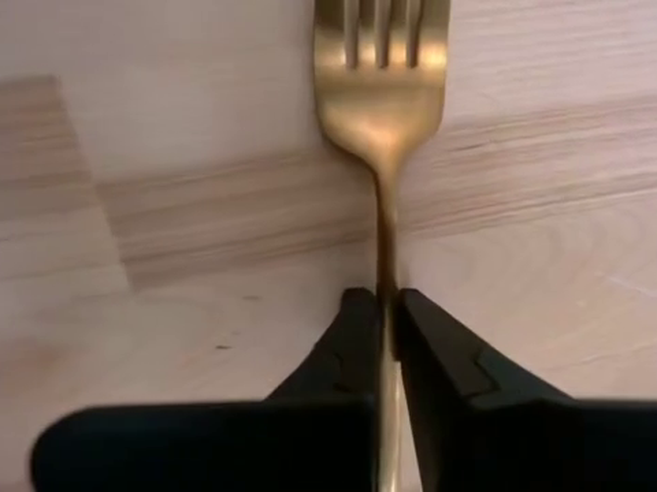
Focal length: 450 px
Measured from the camera, the spot at pixel (507, 226) is 107 millimeters away.
Measured from the camera, the gold fork at (382, 82) is 89 millimeters away.
Relative to the camera, the spot at pixel (219, 228) sits at a depth of 96 millimeters.
The distance between the camera and the spot at pixel (494, 161) comes out to 101 millimeters.
The distance from the spot at pixel (104, 313) to the gold fork at (382, 82) is 77 millimeters.
A string stretched from the spot at pixel (482, 71) to the spot at pixel (494, 161) would measure 20 millimeters.
The Euclidean distance from the spot at pixel (534, 51) to the spot at pixel (507, 226) measures 39 millimeters.
Judging by eye, the spot at pixel (482, 71) is 94 millimeters from the camera.
